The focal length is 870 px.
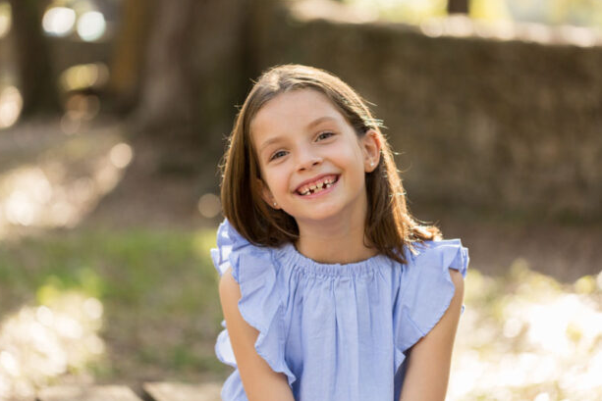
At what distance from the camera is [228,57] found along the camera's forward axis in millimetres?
9772

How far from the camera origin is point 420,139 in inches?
332

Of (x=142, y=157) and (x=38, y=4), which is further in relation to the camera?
(x=38, y=4)

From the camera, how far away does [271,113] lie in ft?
7.26

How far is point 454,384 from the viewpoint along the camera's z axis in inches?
161

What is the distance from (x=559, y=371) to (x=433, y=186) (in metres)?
4.70

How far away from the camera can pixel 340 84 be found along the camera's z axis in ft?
7.55

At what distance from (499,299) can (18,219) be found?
5194 mm

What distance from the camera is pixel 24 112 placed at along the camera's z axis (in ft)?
50.8

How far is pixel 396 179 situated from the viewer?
2.40m

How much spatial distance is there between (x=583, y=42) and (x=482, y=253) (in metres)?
2.10

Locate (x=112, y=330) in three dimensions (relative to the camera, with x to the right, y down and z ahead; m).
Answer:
(-1.14, 0.79, 5.22)

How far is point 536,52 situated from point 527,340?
372 centimetres

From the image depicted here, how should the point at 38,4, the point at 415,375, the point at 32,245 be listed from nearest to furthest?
the point at 415,375, the point at 32,245, the point at 38,4

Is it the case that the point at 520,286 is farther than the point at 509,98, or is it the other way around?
the point at 509,98

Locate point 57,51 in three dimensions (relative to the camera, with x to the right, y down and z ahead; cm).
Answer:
(-582, -357, 2079)

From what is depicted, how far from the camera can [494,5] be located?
18.7m

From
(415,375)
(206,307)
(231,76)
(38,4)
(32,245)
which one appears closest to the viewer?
(415,375)

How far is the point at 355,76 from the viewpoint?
863 cm

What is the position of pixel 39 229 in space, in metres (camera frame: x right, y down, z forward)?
(-2.50, 0.28, 8.32)

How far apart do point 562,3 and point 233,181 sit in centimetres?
1779

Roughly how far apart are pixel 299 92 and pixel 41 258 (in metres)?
4.92

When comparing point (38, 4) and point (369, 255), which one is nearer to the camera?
point (369, 255)
